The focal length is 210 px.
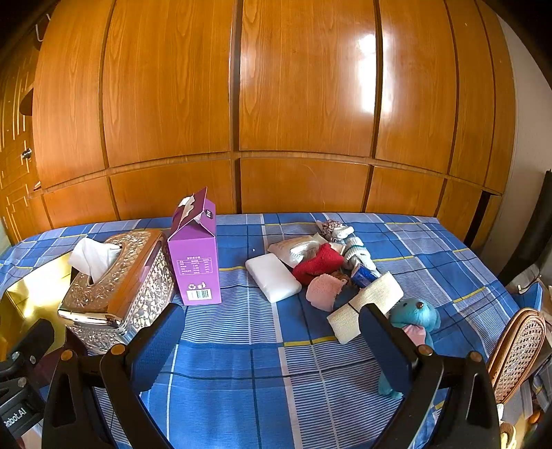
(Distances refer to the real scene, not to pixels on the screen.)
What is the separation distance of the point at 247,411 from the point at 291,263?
243mm

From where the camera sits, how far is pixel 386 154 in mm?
524

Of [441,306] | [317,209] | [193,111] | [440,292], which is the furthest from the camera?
[317,209]

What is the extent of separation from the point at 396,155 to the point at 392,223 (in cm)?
21.0

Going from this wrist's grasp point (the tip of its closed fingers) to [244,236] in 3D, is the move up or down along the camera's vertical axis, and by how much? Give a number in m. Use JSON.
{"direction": "up", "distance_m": 0.047}

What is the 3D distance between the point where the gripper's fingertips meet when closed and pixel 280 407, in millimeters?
147

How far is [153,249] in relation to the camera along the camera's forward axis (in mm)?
243

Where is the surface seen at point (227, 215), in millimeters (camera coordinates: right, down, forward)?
(-114, -66, 534)

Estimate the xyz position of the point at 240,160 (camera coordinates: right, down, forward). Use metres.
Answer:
(-0.078, -0.202, 0.500)

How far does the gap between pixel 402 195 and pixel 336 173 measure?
268 mm

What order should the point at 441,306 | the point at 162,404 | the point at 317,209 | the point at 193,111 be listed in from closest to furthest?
the point at 162,404
the point at 441,306
the point at 193,111
the point at 317,209

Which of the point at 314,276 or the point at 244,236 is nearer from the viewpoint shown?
the point at 314,276

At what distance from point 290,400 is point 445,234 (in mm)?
657

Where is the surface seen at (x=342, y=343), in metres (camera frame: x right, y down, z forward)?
(0.091, 0.131, 0.240)

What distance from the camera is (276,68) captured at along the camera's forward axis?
14.88 inches

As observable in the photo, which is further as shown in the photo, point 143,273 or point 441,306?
point 441,306

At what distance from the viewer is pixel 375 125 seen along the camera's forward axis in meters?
0.475

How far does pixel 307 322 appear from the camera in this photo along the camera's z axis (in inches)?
11.03

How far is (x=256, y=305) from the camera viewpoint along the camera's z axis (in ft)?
0.995

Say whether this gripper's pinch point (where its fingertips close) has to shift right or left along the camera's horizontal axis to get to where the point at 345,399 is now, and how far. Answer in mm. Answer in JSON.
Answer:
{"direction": "right", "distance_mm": 81}

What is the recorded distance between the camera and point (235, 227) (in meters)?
0.485

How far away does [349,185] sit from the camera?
1.870 feet

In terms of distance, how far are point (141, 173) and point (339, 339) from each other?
1.914 feet

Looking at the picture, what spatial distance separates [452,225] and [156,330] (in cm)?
109.3

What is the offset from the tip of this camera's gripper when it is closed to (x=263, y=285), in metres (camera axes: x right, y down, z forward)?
(-0.014, 0.032, 0.192)

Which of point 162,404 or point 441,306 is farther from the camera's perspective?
point 441,306

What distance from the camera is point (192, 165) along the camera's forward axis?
1.605ft
